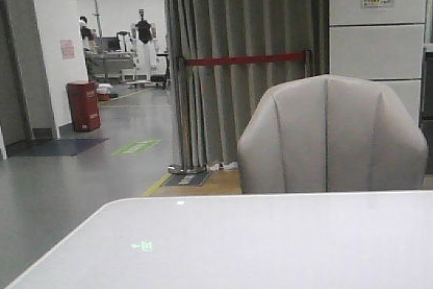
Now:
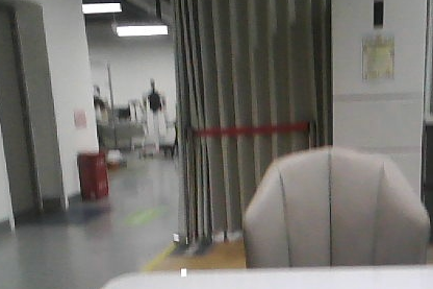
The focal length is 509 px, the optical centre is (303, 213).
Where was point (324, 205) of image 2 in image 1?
[320, 132]
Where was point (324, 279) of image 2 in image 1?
[320, 203]
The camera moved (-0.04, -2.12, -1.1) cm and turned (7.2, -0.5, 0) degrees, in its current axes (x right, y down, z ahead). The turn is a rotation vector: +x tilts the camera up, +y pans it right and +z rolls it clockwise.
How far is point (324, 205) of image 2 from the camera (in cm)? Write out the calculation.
In image 1: (320, 132)
Lens distortion: small
Corrected for the turn = (320, 132) rotated by (-7.2, 0.5, 0) degrees = (324, 197)
Disparity in y = 197 - 205 = -8 px, too small to triangulate
Estimated depth ≈ 139.4 cm
